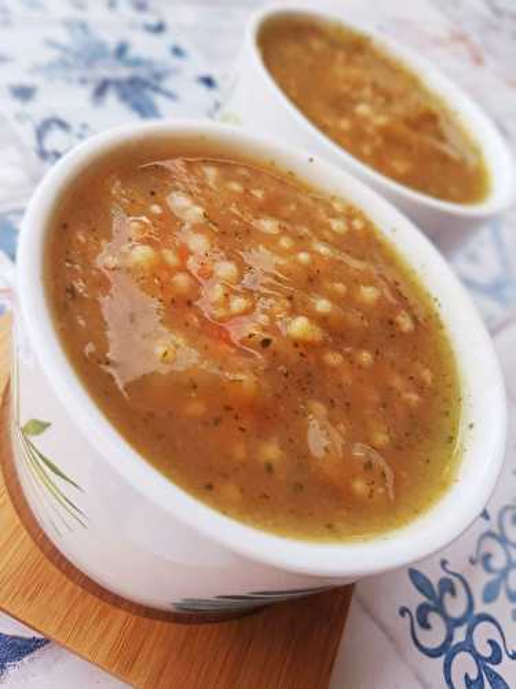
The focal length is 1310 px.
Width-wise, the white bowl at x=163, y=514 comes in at 4.3 inches.
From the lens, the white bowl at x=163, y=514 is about 10.8 inches away.
